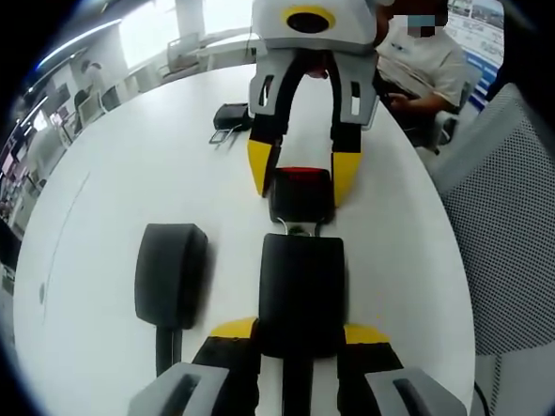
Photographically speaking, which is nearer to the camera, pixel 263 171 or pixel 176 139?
pixel 263 171

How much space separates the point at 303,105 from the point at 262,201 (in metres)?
0.198

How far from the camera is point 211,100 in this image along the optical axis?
0.329 meters

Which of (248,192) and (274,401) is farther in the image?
(248,192)

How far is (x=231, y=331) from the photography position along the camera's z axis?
0.281 feet

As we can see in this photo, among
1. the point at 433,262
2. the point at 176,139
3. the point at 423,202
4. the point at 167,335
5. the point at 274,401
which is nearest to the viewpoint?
the point at 274,401

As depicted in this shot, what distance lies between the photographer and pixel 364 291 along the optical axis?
12.4 cm

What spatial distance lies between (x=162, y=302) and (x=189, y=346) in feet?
0.124

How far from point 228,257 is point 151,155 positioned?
208 mm

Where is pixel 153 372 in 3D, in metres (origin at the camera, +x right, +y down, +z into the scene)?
(-0.101, 0.119, 0.091)

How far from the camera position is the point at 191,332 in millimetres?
113

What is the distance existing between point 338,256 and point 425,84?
966mm

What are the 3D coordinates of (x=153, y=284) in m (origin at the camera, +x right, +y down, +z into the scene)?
(-0.084, 0.047, 0.108)

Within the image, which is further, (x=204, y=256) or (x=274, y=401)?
(x=204, y=256)

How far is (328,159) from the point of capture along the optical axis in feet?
0.673

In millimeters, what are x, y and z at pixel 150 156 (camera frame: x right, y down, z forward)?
(-183, -79, 239)

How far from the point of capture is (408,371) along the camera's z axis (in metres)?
0.042

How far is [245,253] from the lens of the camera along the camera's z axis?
0.148 metres

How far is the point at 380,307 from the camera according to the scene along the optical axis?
0.378 feet

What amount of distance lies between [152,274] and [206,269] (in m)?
0.043

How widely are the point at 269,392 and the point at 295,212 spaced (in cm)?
13.0

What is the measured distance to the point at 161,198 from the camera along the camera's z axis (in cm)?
18.8

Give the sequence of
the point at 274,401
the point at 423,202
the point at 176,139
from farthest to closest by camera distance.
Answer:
the point at 176,139, the point at 423,202, the point at 274,401
